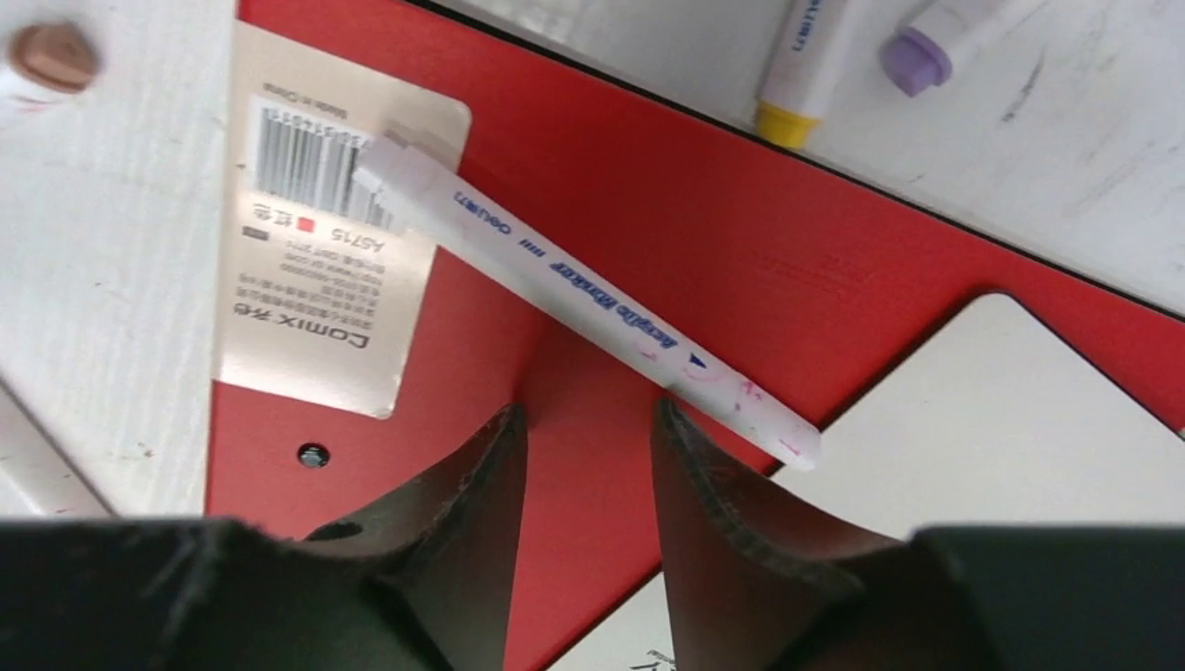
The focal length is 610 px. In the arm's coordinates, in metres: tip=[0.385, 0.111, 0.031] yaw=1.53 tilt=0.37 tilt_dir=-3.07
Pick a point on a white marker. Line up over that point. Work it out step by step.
White marker: at (433, 201)
Spot straight below the gripper: (588, 412)
Error right in the picture ≈ -0.029 m
Error up in the picture ≈ 0.056 m
Picture right, in the arm's axes = (cos(yaw), sin(yaw)) = (cos(1.53), sin(1.53)) = (0.041, 0.999)
Picture up, in the arm's axes = (-sin(yaw), cos(yaw)) = (-0.999, 0.041)
Move = error right × picture right + error up × picture up = -0.029 × (0.041, 0.999) + 0.056 × (-0.999, 0.041) = (-0.057, -0.027) m
New position = tip + move = (0.385, 0.111) + (-0.057, -0.027) = (0.328, 0.084) m
Distance to move = √((-0.057)² + (-0.027)²) = 0.063 m
Lined up to begin with (within 0.02 m)? 0.063 ≥ 0.02, so no
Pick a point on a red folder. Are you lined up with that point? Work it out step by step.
Red folder: at (800, 271)
Spot straight below the gripper: (588, 412)
Error right in the picture ≈ 0.045 m
Error up in the picture ≈ 0.039 m
Picture right, in the arm's axes = (cos(yaw), sin(yaw)) = (cos(1.53), sin(1.53)) = (0.041, 0.999)
Picture up, in the arm's axes = (-sin(yaw), cos(yaw)) = (-0.999, 0.041)
Move = error right × picture right + error up × picture up = 0.045 × (0.041, 0.999) + 0.039 × (-0.999, 0.041) = (-0.037, 0.047) m
New position = tip + move = (0.385, 0.111) + (-0.037, 0.047) = (0.348, 0.158) m
Distance to move = √((-0.037)² + 0.047²) = 0.060 m
Lined up (within 0.02 m)? 0.060 ≥ 0.02, so no
